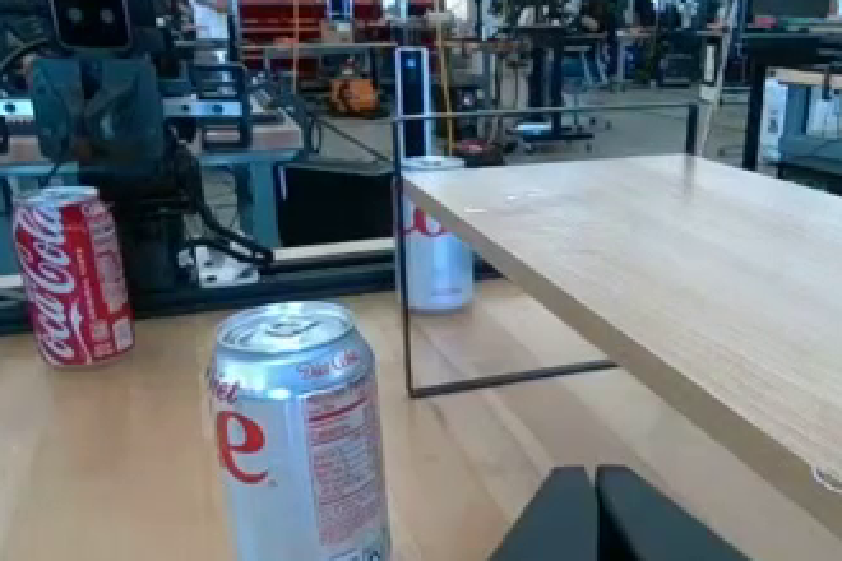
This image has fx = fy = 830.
You're trying to reach the Coke can seen at (289, 371). Move left or right? Tell me briefly.

Left, judging by the image.

How much more forward travel do the fingers need to be level with the Coke can seen at (289, 371)? Tell me briefly.

About 18.5 centimeters, forward only.

